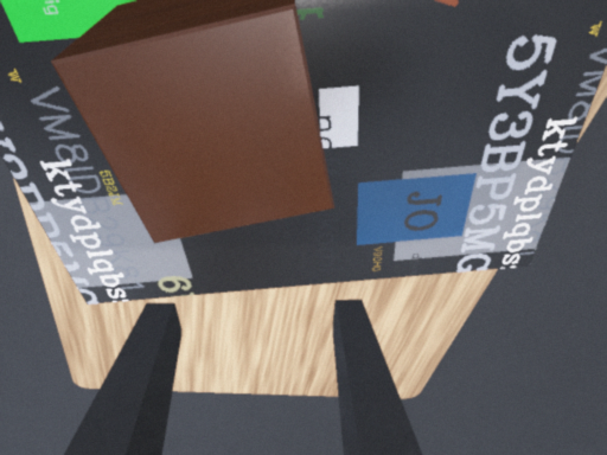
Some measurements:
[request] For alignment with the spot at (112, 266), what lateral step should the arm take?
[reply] About 5.0 centimeters to the left, I think.
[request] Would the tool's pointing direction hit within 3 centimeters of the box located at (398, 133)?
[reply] No
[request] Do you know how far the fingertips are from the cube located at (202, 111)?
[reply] I estimate 4.5 centimeters.
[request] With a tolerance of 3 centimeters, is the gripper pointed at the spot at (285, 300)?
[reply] No
